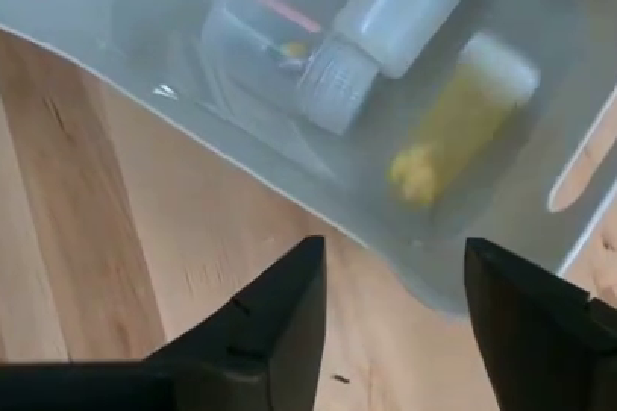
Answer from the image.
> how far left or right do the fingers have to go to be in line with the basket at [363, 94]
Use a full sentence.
The horizontal offset in the image from the tool tip to the basket at [363, 94] is 0.3 in to the left.
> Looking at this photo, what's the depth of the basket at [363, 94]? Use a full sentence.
The distance between the lens and the basket at [363, 94] is 7.7 in.
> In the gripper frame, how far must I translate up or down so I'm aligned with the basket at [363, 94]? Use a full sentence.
For the arm to point straight at the basket at [363, 94], its up/down shift in the gripper's own frame is 0.6 in up.
